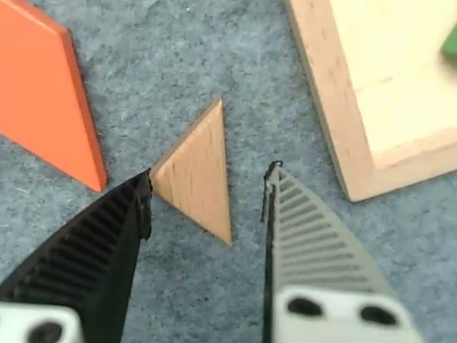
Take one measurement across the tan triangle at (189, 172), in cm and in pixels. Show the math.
Physical size ≈ 2.2 cm
Opposite edges: (151, 175), (225, 170)
Size in pixels = sqrt((225 - 151)^2 + (175 - 170)^2) = 74 px
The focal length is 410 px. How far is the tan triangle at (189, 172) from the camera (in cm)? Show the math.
Distance from the camera = focal length * physical size / size in pixels = 410 * 2.2 / 74 = 12.2 cm
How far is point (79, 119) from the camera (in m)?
0.12
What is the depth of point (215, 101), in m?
0.12
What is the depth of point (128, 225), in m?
0.11
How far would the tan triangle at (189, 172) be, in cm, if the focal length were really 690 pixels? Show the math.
Distance from the camera = focal length * physical size / size in pixels = 690 * 2.2 / 74 = 20.5 cm
